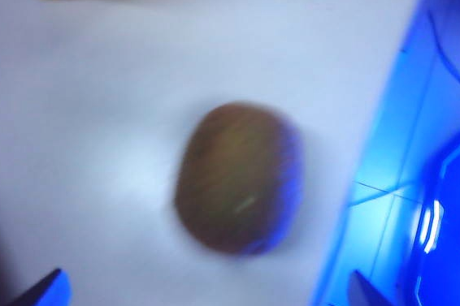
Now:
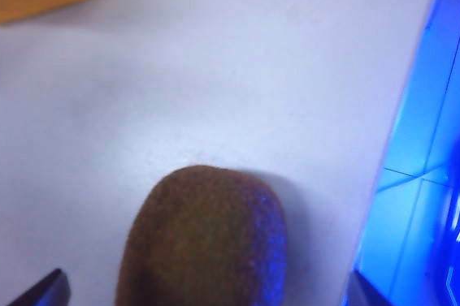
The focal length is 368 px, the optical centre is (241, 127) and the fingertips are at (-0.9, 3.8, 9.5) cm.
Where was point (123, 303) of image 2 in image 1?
[179, 196]
